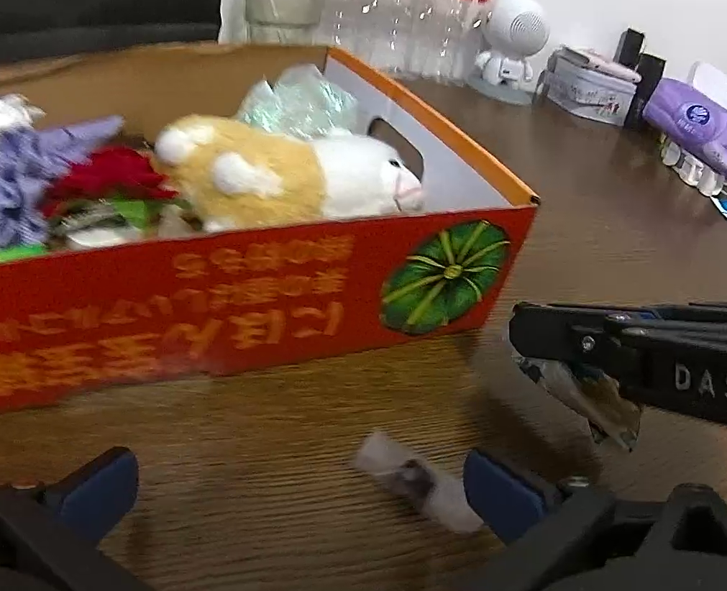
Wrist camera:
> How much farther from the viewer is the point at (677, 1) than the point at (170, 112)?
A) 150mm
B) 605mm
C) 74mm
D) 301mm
D
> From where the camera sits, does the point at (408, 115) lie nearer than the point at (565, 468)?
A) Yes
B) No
B
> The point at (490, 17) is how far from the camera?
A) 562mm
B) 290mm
A
